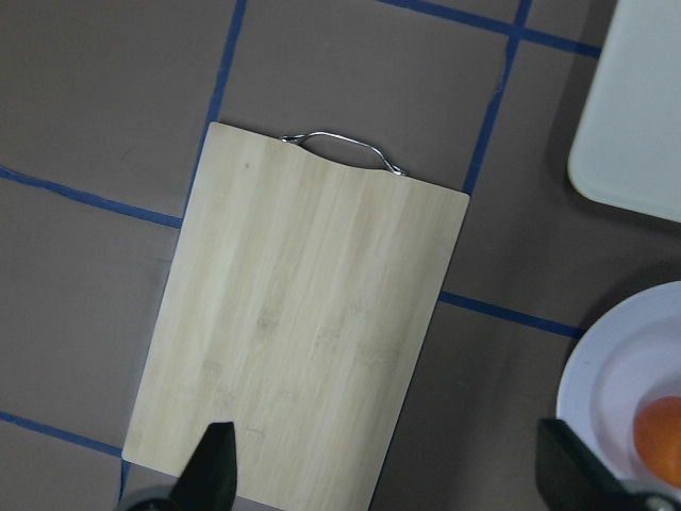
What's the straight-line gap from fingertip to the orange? 38.2 centimetres
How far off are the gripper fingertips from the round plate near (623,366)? 37.0 centimetres
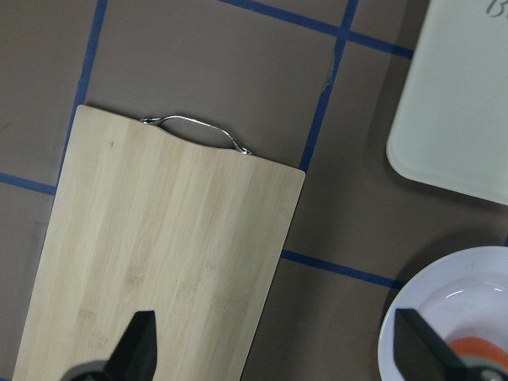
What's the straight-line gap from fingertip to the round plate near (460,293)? 35.0 centimetres
